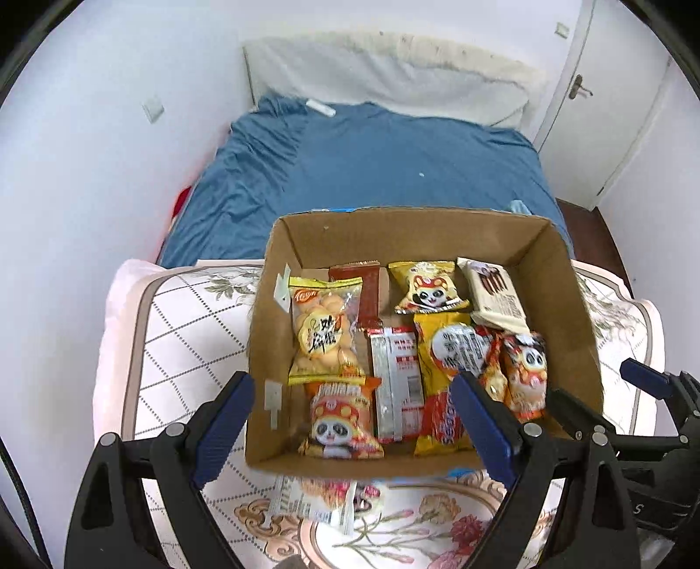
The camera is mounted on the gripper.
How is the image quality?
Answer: The scene is brightly lit and mostly clear, with dark curved edges at the corners.
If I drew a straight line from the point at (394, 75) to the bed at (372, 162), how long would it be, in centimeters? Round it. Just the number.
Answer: 56
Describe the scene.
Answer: An open cardboard box of packaged snacks sits on a surface covered with a white patterned cloth. Behind it is a bed with blue bedding, in a room with white walls and a white door. Black gripper parts with blue pads reach in from the lower edge and right side.
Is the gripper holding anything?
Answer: No, nothing is visibly held between the gripper fingers.
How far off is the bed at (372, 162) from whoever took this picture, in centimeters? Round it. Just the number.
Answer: 92
